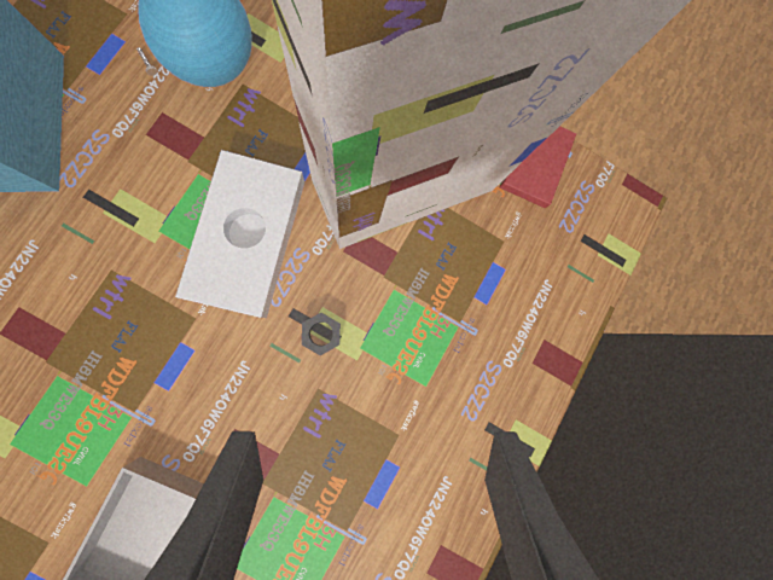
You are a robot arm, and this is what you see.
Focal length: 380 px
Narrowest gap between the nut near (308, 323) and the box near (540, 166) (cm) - 16.1 centimetres
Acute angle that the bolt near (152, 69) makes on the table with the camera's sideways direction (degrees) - 59 deg
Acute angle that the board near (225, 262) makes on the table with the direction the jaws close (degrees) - 77 deg
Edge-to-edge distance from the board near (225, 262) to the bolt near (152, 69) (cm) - 8.4 centimetres
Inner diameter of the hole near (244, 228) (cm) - 2.8 centimetres
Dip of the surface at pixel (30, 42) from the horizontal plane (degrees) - 90 deg
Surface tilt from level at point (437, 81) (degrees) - 90 deg
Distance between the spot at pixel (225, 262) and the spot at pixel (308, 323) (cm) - 6.7 centimetres
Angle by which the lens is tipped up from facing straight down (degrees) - 8 deg
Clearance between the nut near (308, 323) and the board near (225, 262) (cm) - 2.6 centimetres
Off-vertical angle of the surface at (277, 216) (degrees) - 90 deg
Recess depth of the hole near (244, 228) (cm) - 1.4 centimetres
